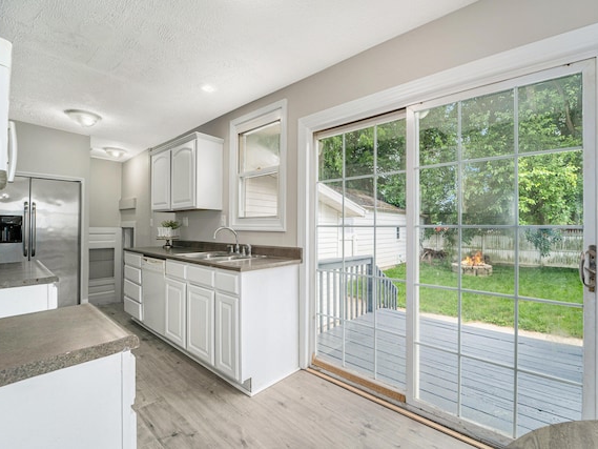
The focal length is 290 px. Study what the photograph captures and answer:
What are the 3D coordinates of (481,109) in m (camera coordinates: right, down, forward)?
(1.05, -0.66, 1.66)

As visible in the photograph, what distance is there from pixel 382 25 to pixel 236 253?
7.28ft

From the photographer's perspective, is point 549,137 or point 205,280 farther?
point 205,280

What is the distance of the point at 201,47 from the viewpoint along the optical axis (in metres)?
2.09

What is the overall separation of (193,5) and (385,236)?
72.9 inches

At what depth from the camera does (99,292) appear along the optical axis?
468 cm

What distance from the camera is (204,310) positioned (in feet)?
7.76

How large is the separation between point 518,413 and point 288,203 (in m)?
2.03

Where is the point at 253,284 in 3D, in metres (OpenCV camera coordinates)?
(-0.32, 0.43, 2.15)

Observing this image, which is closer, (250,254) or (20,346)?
(20,346)

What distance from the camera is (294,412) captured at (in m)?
1.90

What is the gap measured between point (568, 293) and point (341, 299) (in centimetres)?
140

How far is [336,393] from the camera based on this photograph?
6.87ft

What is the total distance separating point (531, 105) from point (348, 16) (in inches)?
44.8

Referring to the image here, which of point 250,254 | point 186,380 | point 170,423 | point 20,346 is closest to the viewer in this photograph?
point 20,346

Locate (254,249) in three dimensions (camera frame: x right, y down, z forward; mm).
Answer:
(-430, 248, 2919)

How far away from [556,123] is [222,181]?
2.92m

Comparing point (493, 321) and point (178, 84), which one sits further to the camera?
point (178, 84)

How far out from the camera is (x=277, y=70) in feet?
7.80

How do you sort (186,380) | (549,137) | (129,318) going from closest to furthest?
1. (549,137)
2. (186,380)
3. (129,318)

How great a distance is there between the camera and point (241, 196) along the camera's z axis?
10.6 feet

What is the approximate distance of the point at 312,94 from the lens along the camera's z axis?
8.03 feet

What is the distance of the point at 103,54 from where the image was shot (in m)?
2.19
